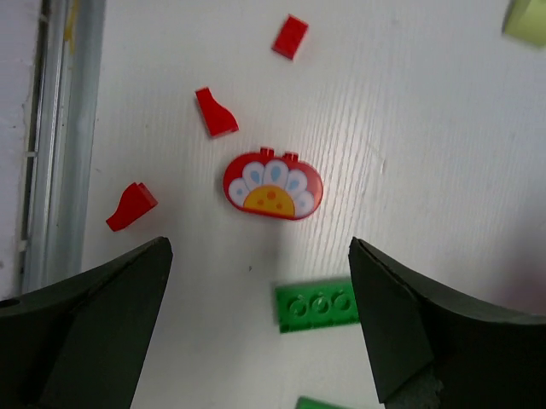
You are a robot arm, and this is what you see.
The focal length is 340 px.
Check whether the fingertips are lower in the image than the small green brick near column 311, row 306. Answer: No.
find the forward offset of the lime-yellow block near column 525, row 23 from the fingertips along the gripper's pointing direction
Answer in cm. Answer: Approx. 16.7 centimetres.
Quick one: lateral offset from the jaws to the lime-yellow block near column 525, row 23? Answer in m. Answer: Around 0.182 metres right.
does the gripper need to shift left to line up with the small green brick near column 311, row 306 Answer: no
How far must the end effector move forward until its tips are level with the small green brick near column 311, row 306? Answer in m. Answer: It's 0.016 metres.
